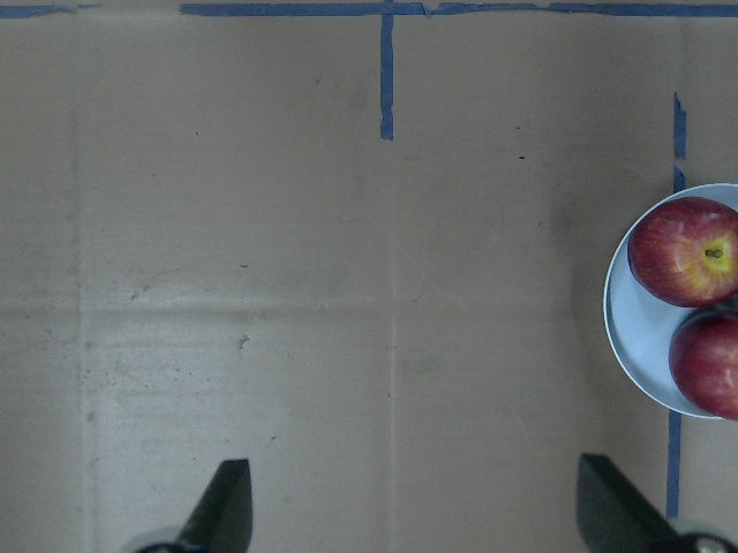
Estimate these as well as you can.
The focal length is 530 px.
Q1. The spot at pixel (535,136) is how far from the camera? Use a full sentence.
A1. From the viewpoint of this photo, the spot at pixel (535,136) is 16.7 in away.

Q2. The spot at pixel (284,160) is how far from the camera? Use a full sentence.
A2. From the viewpoint of this photo, the spot at pixel (284,160) is 16.6 in away.

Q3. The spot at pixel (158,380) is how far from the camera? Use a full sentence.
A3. From the viewpoint of this photo, the spot at pixel (158,380) is 16.8 in away.

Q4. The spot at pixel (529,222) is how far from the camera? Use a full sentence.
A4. From the viewpoint of this photo, the spot at pixel (529,222) is 16.8 in away.

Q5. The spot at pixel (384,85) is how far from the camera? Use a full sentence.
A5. From the viewpoint of this photo, the spot at pixel (384,85) is 16.6 in away.

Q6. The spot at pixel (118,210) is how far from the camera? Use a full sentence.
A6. From the viewpoint of this photo, the spot at pixel (118,210) is 16.6 in away.

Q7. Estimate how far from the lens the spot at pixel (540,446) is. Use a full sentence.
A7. From where the picture was taken, the spot at pixel (540,446) is about 17.0 in away.

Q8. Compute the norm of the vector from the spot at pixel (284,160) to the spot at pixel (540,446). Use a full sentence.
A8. The spot at pixel (284,160) and the spot at pixel (540,446) sit about 12.1 in from each other.

